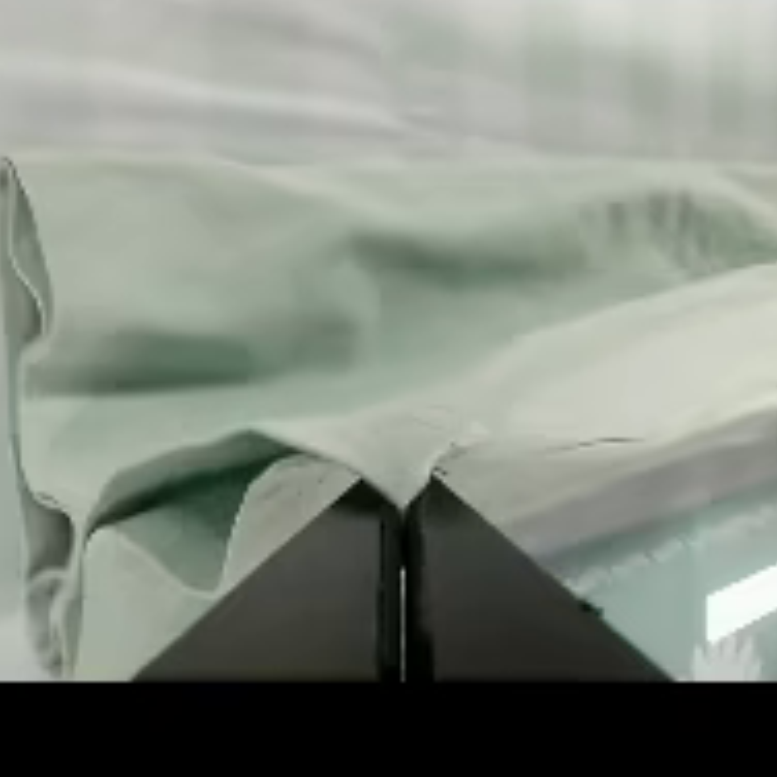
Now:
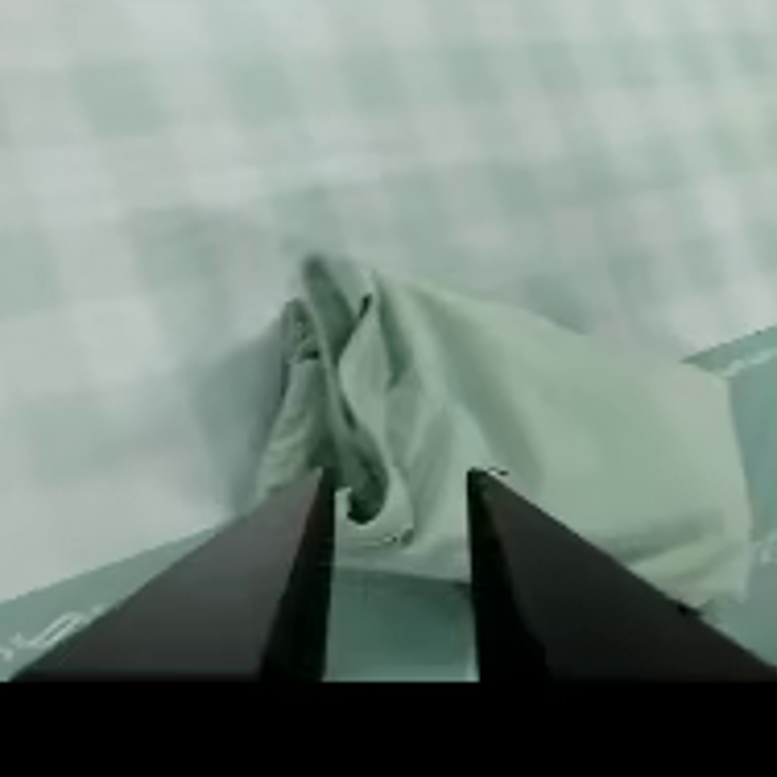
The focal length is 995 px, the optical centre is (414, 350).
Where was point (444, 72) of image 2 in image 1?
[707, 88]
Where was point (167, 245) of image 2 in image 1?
[435, 224]
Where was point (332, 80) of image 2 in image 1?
[618, 65]
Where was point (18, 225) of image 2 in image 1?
[297, 155]
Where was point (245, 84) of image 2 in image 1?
[545, 43]
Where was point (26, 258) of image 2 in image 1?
[297, 202]
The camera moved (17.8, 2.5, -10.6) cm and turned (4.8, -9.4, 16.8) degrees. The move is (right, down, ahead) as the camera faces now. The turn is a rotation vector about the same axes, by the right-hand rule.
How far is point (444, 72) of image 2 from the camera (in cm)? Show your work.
Same point in image 1: (707, 88)
Lens distortion: small
Without the rotation = (707, 88) rotated by (-4.8, 9.4, -16.8) degrees = (802, 62)
Shift in x = 802 - 444 = 358 px
Pixels from centre = 802 - 414 = 388 px
Depth = (focal length * move right - pixels from centre * move ahead) / shift = (995 * 17.8 - 388 * (-10.6)) / 358 = (17711 - (-4112.8)) / 358 = 21823.8 / 358 = 61.0 cm
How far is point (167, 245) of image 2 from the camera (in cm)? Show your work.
Same point in image 1: (435, 224)
Lens distortion: small
Without the rotation = (435, 224) rotated by (-4.8, 9.4, -16.8) degrees = (572, 281)
Shift in x = 572 - 167 = 405 px
Pixels from centre = 572 - 414 = 158 px
Depth = (focal length * move right - pixels from centre * move ahead) / shift = (995 * 17.8 - 158 * (-10.6)) / 405 = (17711 - (-1674.8)) / 405 = 19385.8 / 405 = 47.9 cm
